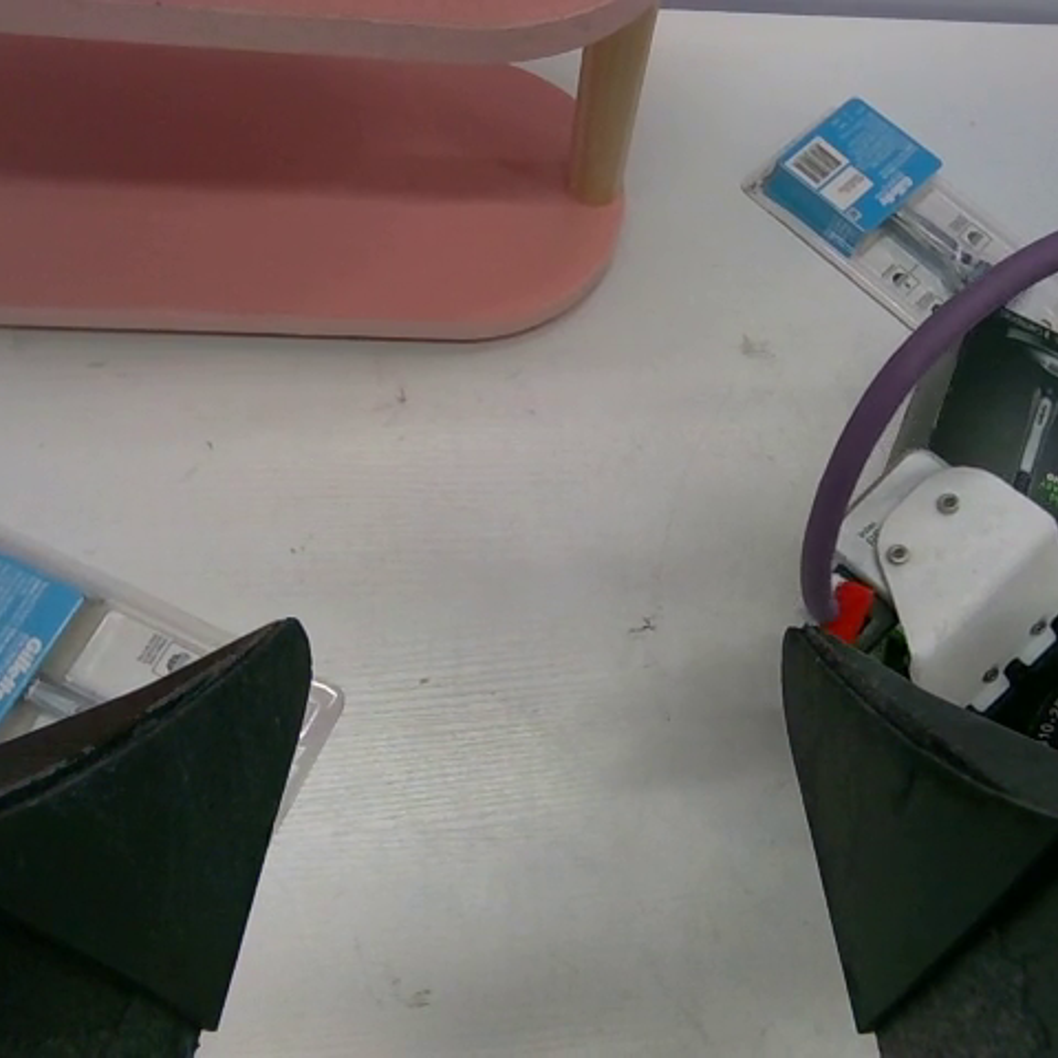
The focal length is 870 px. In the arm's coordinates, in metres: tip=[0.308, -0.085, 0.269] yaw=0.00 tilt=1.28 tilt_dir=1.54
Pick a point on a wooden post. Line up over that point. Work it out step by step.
Wooden post: at (613, 65)
Where the gripper would land: (499, 793)
Gap right in the image ≈ 0.032 m
Gap up in the image ≈ 0.300 m
Image right, in the arm's axes = (cos(yaw), sin(yaw)) = (cos(0.00), sin(0.00)) = (1.000, 0.000)
Image up, in the arm's axes = (-sin(yaw), cos(yaw)) = (0.000, 1.000)
Move = gap right * image right + gap up * image up = 0.032 * (1.000, 0.000) + 0.300 * (0.000, 1.000) = (0.032, 0.300) m
Goal = tip + move = (0.308, -0.085) + (0.032, 0.300) = (0.340, 0.215) m
Length of the move = sqrt(0.032^2 + 0.300^2) = 0.302 m
Lined up before moving (within 0.02 m)? 0.302 >= 0.02, so no
